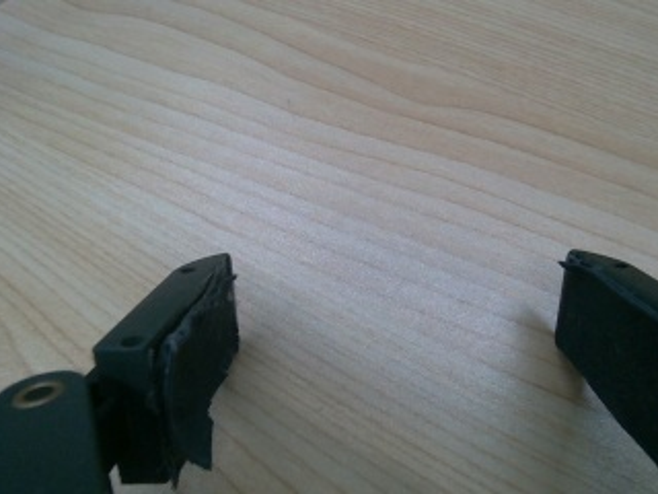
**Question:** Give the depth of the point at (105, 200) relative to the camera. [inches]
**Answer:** 5.1 inches

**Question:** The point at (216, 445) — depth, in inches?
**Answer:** 3.8 inches

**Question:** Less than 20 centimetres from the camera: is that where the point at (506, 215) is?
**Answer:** yes

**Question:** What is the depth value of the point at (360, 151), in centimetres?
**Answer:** 13.3 centimetres

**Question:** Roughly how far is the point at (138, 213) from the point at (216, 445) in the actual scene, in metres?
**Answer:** 0.067 metres

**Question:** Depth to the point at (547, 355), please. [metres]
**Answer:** 0.101 metres

